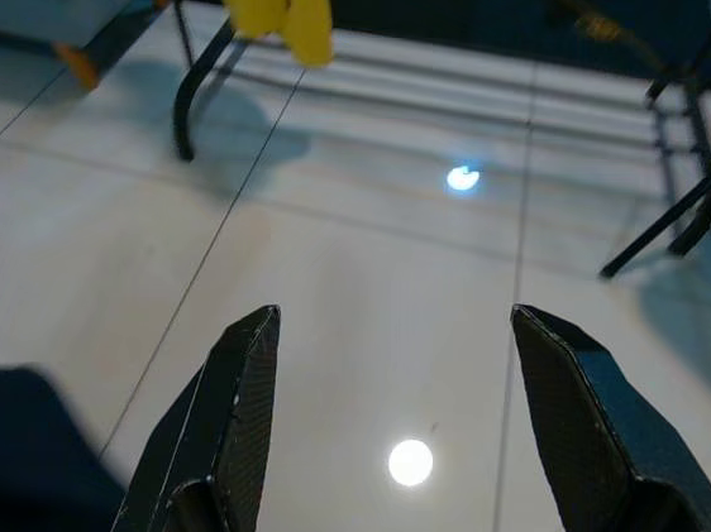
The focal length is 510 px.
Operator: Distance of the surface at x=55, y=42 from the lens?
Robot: It's about 39.2 inches away.
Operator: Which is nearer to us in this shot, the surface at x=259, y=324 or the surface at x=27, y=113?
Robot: That's the surface at x=259, y=324.
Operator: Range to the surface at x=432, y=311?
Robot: About 32.5 inches from the camera.
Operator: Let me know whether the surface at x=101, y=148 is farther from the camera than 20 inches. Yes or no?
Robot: yes
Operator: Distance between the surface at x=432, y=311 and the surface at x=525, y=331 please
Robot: Around 28.7 inches.
